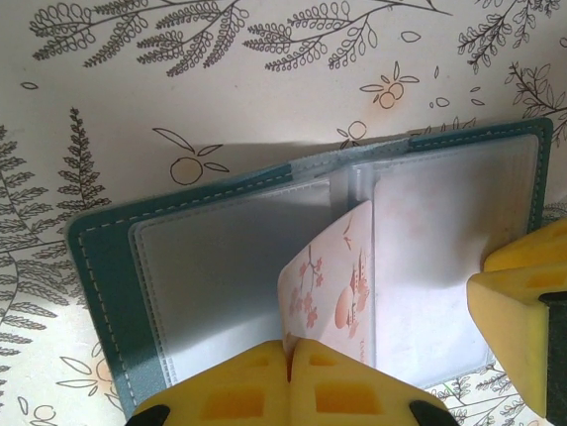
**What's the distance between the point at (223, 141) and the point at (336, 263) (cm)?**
4.7 centimetres

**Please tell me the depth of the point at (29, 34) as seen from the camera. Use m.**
0.086 metres

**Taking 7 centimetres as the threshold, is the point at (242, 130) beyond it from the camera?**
Yes

